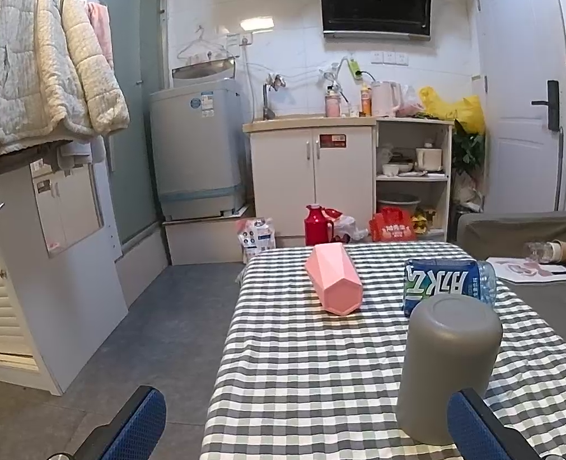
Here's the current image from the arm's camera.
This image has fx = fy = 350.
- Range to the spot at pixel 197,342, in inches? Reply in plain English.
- The range from the camera to the spot at pixel 197,342 is 50.0 inches.
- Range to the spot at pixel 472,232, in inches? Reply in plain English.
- The range from the camera to the spot at pixel 472,232 is 41.0 inches.
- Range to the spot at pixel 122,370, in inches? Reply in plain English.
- The range from the camera to the spot at pixel 122,370 is 43.5 inches.
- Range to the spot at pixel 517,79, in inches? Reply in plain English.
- The range from the camera to the spot at pixel 517,79 is 59.4 inches.
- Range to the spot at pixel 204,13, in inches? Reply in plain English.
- The range from the camera to the spot at pixel 204,13 is 83.3 inches.
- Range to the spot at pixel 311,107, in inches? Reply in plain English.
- The range from the camera to the spot at pixel 311,107 is 88.7 inches.
